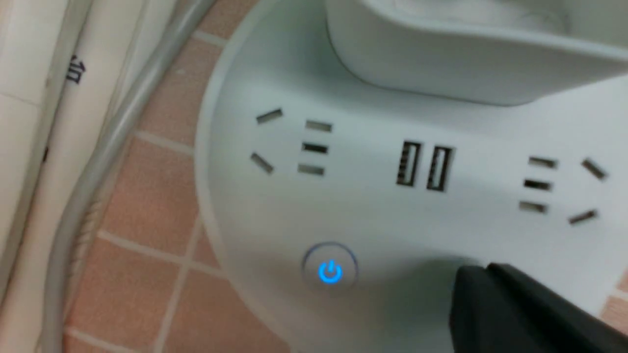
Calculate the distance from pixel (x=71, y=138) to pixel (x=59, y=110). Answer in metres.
About 0.010 metres.

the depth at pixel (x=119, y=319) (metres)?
About 0.163 metres.

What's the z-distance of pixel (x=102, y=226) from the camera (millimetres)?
About 160 millimetres.

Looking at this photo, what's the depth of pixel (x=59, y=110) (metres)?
About 0.151 metres.

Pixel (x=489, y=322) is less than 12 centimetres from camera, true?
Yes.

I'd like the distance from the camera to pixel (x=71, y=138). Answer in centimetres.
About 15.2 centimetres.

